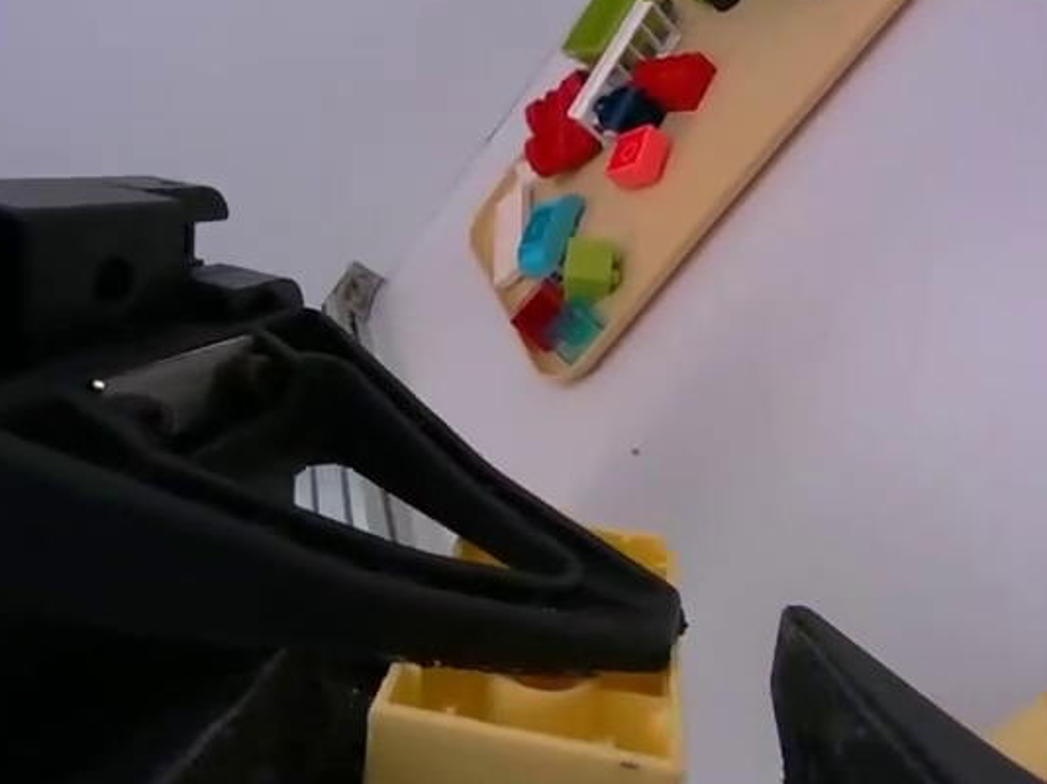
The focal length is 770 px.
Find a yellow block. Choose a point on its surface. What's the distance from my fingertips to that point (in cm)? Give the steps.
Where the fingertips would meet: at (549, 653), depth ≈ 9.5 cm
Yellow block: at (473, 753), depth ≈ 7.6 cm
Ahead = object depth - fingertip depth = 7.6 - 9.5 = -1.9 cm
Right of the fingertips ≈ -0.8 cm
Down from the fingertips ≈ 0.3 cm
Total distance = √(ahead² + right² + down²) = √((-1.9)² + (-0.8)² + 0.3²) = 2.1 cm
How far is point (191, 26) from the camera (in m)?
0.65
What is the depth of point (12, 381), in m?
0.08
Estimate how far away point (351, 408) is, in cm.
11.6
